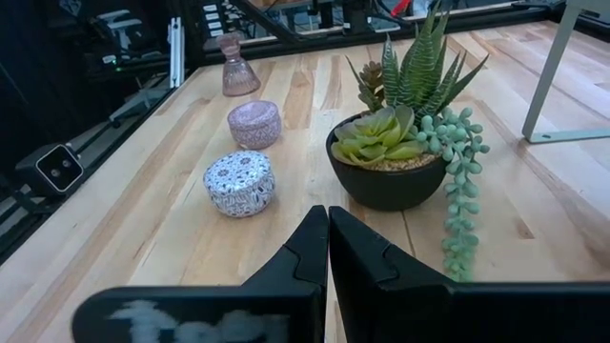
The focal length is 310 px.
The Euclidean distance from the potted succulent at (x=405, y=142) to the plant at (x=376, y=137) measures 2.1 cm.
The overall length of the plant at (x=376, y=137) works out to 6.2 cm.
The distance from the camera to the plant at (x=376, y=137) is 22.3 cm.
